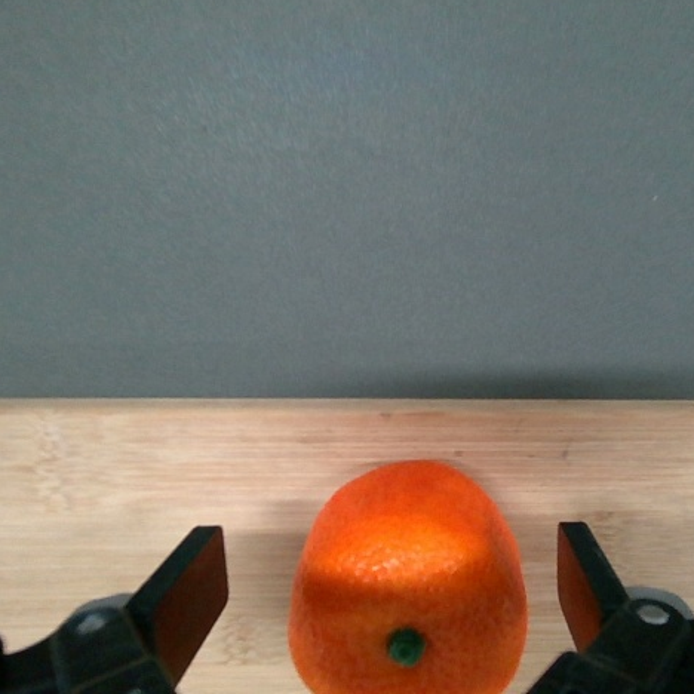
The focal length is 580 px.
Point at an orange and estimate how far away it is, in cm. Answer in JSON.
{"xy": [411, 601], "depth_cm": 14.0}
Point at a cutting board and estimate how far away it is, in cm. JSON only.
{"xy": [77, 493], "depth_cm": 19.2}
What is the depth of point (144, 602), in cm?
11.5
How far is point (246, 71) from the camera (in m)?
0.187
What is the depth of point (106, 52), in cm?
18.5
